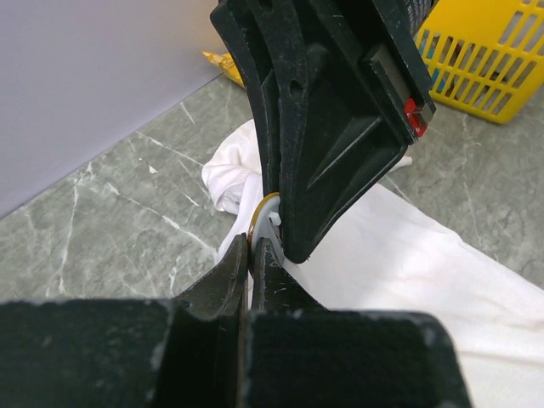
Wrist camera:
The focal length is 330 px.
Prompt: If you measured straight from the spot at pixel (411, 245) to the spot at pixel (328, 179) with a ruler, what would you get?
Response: ~27.3 cm

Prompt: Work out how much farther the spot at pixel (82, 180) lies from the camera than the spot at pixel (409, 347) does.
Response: ~44.6 cm

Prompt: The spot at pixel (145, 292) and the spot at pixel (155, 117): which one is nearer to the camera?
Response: the spot at pixel (145, 292)

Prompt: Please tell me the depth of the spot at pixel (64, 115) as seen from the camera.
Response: ~44.7 cm

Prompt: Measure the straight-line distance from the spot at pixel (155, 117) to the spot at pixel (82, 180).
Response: ~15.3 cm

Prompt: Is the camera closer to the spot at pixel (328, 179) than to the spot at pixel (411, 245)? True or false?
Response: true

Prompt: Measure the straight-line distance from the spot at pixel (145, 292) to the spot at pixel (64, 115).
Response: ~27.1 cm

